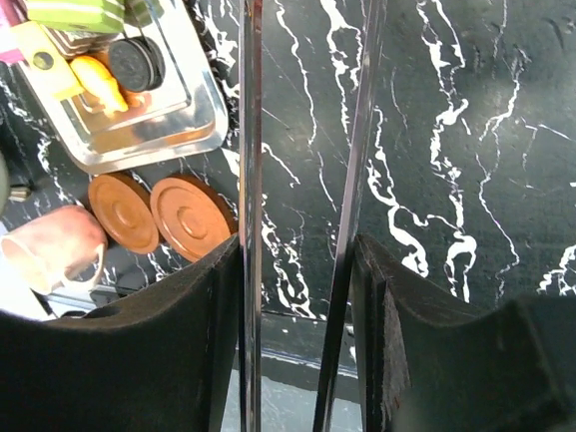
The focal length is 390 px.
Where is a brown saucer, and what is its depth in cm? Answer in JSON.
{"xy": [118, 200], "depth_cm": 45.8}
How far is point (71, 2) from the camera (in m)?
0.302
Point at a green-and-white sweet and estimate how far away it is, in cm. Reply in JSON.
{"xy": [67, 3], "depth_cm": 30.2}
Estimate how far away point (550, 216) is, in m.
0.253
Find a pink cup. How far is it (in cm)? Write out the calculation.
Location: (50, 249)
Opposite edges: (21, 274), (104, 233)
Apparent size = √((104 − 21)² + (274 − 233)²) = 93 px
Real size ≈ 11.5 cm
Distance = focal length × real size ÷ apparent size = 390 × 11.5 ÷ 93 = 48.2 cm
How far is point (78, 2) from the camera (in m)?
0.301
